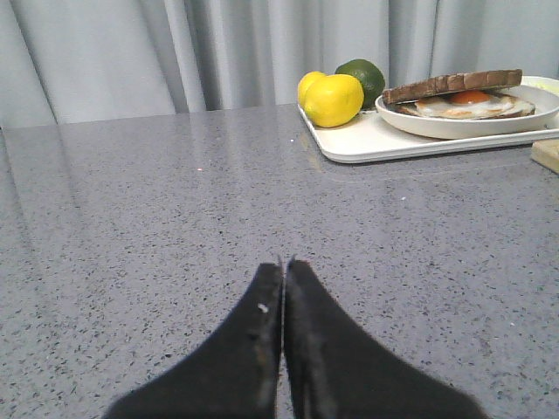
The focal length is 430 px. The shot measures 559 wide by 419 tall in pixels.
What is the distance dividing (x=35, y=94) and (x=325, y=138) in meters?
0.482

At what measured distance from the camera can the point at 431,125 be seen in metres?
0.435

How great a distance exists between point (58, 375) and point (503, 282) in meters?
0.236

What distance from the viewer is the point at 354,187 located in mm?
375

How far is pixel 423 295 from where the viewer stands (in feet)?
0.776

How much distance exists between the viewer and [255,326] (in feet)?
0.280

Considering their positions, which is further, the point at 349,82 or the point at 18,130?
the point at 18,130

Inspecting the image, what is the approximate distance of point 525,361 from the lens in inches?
7.51

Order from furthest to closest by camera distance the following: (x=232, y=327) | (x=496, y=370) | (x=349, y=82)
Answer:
(x=349, y=82) → (x=496, y=370) → (x=232, y=327)

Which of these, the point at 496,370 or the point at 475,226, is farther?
the point at 475,226

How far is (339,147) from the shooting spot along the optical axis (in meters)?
0.466

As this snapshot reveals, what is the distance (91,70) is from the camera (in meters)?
0.670

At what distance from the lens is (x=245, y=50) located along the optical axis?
0.701 m

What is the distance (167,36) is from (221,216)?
17.23 inches

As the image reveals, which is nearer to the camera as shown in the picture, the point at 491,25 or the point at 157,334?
the point at 157,334

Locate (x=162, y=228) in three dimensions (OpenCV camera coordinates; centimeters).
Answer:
(-9.3, 3.0, 33.7)

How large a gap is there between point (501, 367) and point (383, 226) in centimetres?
13.2

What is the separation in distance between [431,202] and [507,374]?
6.58 inches

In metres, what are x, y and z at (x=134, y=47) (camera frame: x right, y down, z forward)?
(-0.221, -0.217, 0.657)

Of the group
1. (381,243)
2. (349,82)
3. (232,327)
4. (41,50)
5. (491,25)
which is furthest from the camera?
(491,25)

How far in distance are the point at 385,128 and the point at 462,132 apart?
0.104 m

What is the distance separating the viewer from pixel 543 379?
0.182 metres

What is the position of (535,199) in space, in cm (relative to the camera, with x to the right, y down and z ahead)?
(19.3, 0.7, 32.6)
